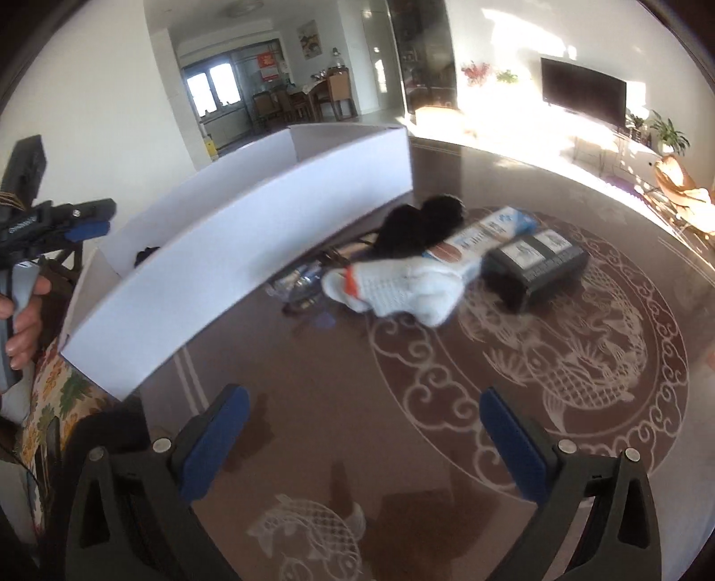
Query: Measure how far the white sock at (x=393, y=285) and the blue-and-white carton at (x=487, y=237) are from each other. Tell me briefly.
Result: approx 11.9 cm
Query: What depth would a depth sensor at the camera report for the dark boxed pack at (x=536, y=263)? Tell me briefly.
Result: I'd estimate 19.5 cm.
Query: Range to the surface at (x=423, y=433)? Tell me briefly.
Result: About 16.1 cm.
